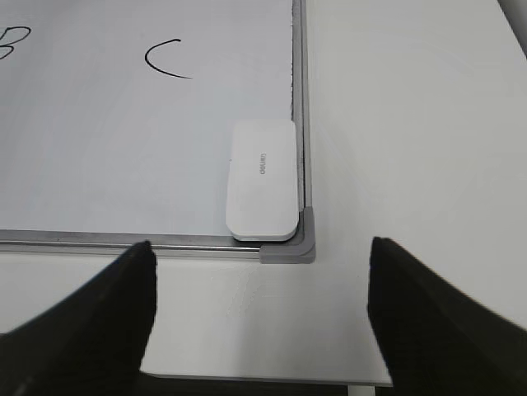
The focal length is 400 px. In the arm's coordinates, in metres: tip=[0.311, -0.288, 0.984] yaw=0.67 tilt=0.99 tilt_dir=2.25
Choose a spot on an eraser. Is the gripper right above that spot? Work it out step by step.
Eraser: at (262, 181)
Where the gripper would land: (262, 370)
Offset right in the image ~ 0.002 m
Offset up in the image ~ 0.154 m
Image right, in the arm's axes = (cos(yaw), sin(yaw)) = (cos(0.67), sin(0.67)) = (0.784, 0.621)
Image up, in the arm's axes = (-sin(yaw), cos(yaw)) = (-0.621, 0.784)
Move = offset right * image right + offset up * image up = 0.002 * (0.784, 0.621) + 0.154 * (-0.621, 0.784) = (-0.094, 0.122) m
Target = tip + move = (0.311, -0.288) + (-0.094, 0.122) = (0.217, -0.166) m
Length of the move = sqrt((-0.094)**2 + 0.122**2) = 0.154 m
Lined up (within 0.02 m)? 0.154 >= 0.02, so no
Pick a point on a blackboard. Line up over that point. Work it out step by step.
Blackboard: at (116, 165)
Where the gripper would land: (262, 370)
Offset right in the image ~ -0.142 m
Offset up in the image ~ 0.191 m
Image right, in the arm's axes = (cos(yaw), sin(yaw)) = (cos(0.67), sin(0.67)) = (0.784, 0.621)
Image up, in the arm's axes = (-sin(yaw), cos(yaw)) = (-0.621, 0.784)
Move = offset right * image right + offset up * image up = -0.142 * (0.784, 0.621) + 0.191 * (-0.621, 0.784) = (-0.230, 0.062) m
Target = tip + move = (0.311, -0.288) + (-0.230, 0.062) = (0.081, -0.226) m
Length of the move = sqrt((-0.230)**2 + 0.062**2) = 0.238 m
Lined up before moving (within 0.02 m)? 0.238 >= 0.02, so no
